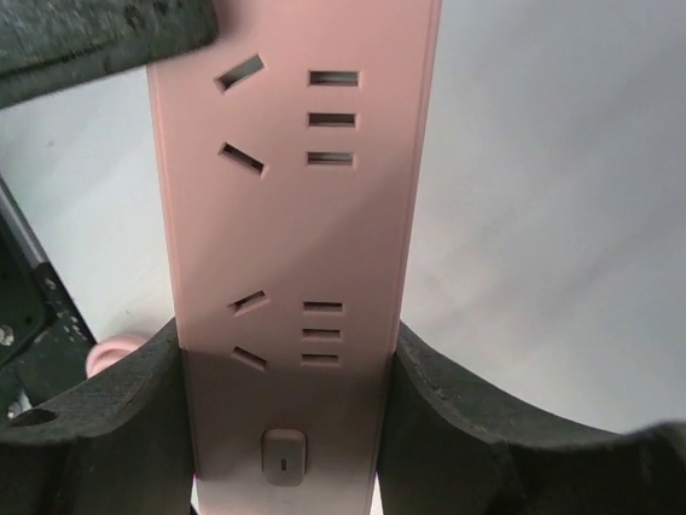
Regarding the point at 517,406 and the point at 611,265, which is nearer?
the point at 517,406

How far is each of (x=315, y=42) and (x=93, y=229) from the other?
31.6cm

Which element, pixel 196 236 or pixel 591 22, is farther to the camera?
pixel 591 22

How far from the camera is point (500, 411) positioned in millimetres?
80

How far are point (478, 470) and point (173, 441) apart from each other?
0.204ft

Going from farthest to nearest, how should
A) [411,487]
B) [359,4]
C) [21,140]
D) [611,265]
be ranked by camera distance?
[21,140]
[611,265]
[411,487]
[359,4]

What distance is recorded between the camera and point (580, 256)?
0.268 meters

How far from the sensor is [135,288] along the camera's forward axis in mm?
330

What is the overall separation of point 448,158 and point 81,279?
0.825 ft

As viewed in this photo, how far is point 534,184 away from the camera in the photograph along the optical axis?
277 millimetres

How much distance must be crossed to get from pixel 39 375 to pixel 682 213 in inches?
15.32

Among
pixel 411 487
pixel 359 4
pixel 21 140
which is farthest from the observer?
pixel 21 140

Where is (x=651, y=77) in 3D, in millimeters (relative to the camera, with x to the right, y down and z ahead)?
(151, -89, 269)

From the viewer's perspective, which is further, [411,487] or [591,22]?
[591,22]

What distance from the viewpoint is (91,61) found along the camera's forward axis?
6.7 cm

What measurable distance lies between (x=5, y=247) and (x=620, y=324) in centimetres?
38.4

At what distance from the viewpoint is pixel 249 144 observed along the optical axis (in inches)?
3.28

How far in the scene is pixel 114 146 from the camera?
34.7 centimetres

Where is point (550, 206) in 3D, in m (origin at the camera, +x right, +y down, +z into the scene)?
(0.104, -0.026, 0.274)

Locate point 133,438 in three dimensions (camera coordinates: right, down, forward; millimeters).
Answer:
(-31, 26, 74)

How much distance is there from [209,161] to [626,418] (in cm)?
24.8

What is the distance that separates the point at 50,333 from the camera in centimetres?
33.9

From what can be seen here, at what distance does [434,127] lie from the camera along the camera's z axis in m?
0.293
